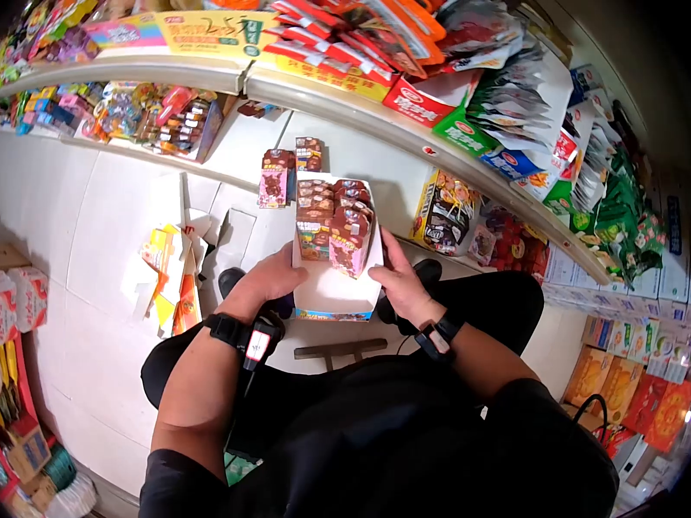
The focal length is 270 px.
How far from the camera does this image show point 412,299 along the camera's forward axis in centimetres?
40.5

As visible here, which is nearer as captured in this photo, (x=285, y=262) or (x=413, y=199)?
(x=285, y=262)

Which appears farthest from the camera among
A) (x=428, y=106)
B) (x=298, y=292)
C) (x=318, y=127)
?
(x=318, y=127)

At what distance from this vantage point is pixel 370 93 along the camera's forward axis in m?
0.27

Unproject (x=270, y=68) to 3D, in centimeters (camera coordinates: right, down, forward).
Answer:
(-8.5, -22.4, 24.4)

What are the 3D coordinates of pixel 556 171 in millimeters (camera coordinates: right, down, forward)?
(312, -129, 282)

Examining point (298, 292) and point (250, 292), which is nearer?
point (250, 292)

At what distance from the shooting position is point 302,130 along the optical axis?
0.65 m

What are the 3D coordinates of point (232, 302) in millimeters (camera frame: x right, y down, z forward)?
(-150, 58, 330)

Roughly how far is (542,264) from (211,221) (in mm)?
1083

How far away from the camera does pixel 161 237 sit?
67.1 cm

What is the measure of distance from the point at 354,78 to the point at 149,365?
19.38 inches

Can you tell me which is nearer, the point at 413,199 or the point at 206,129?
the point at 206,129

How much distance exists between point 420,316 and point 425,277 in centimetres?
47.6

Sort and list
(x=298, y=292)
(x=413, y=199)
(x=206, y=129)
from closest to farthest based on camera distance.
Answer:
(x=298, y=292), (x=206, y=129), (x=413, y=199)

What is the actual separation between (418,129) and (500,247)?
22.05 inches

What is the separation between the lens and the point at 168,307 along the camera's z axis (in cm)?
67.9

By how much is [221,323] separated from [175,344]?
15.5 cm

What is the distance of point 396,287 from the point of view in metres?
0.41

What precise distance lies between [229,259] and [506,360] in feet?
2.53

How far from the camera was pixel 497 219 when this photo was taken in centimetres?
74.4

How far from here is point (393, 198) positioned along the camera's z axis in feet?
2.35

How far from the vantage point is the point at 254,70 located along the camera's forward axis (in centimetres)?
24.5
